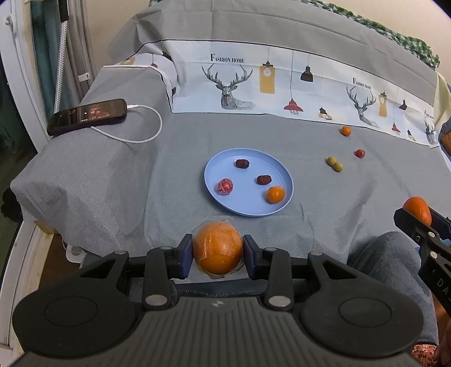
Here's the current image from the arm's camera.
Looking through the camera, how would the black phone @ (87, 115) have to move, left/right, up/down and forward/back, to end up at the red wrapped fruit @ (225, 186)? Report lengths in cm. 26.1 centimetres to the right; 13.4 centimetres down; 10.8 centimetres forward
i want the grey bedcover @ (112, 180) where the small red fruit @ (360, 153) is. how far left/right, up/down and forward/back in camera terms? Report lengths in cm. 62.5 centimetres to the right; 10.5 centimetres up; 28.8 centimetres forward
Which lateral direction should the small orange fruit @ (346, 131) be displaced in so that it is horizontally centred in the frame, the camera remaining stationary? left
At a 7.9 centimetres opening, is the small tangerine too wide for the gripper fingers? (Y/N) N
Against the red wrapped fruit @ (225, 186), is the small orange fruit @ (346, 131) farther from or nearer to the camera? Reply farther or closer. farther
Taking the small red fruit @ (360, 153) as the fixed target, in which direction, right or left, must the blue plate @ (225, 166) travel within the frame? right
